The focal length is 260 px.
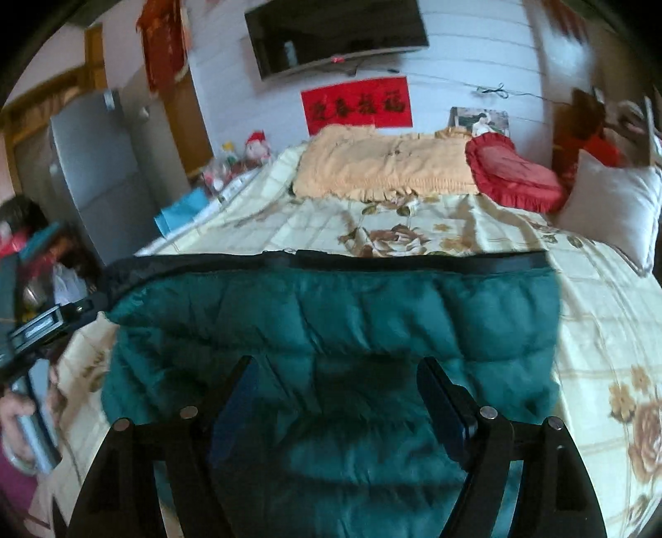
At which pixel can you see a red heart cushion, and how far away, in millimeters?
(513, 174), 585 millimeters

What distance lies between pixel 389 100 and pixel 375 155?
1.141 ft

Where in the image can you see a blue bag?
(181,211)

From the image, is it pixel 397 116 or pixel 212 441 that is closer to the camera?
pixel 212 441

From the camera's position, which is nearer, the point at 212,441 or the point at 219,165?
the point at 212,441

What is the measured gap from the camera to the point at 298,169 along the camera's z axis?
0.934 meters

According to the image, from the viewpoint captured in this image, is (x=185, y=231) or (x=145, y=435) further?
(x=185, y=231)

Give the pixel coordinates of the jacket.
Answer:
[331, 323]

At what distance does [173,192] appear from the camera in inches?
60.66

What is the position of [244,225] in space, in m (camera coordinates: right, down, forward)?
(-0.254, -0.195, 0.685)

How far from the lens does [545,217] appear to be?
1.773 ft

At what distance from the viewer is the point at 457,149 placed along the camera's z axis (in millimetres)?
736

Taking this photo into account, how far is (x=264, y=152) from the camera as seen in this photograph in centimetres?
108.6

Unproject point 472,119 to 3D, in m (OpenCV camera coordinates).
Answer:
(0.567, -0.708, 0.743)

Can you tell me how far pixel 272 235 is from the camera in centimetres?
58.7

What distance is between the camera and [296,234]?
0.563 m

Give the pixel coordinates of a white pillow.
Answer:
(612, 206)

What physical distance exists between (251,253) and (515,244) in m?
0.544

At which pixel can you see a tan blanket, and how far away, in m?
(384, 165), 0.774 m

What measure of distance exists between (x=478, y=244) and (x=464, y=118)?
0.782 metres

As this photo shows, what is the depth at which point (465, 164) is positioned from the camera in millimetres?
695

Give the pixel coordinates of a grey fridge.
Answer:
(95, 177)

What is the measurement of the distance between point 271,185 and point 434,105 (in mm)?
759
